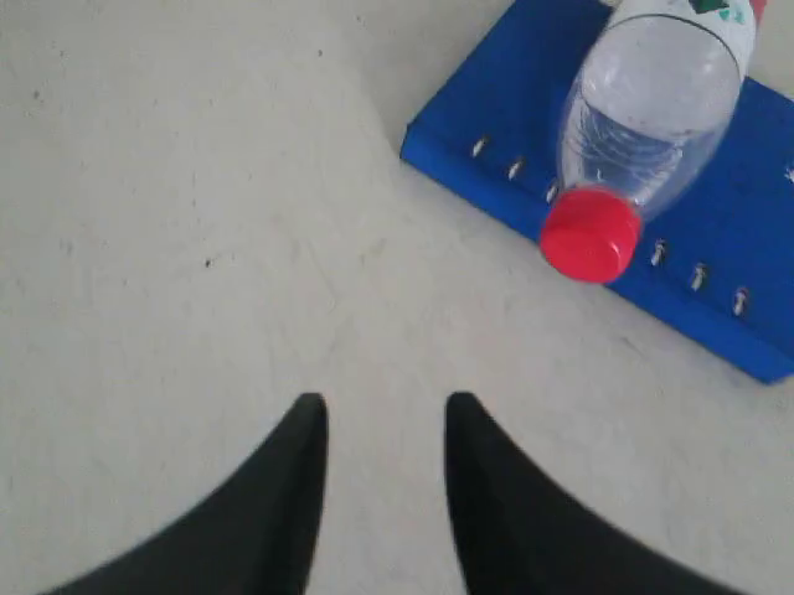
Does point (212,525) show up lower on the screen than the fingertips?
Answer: yes
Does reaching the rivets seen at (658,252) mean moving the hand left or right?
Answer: right
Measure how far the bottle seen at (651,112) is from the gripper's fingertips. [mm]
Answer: 192
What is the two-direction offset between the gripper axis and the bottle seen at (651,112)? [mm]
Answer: right 106 / up 46
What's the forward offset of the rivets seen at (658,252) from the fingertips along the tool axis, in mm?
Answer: 149
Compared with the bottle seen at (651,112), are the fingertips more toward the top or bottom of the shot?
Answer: bottom
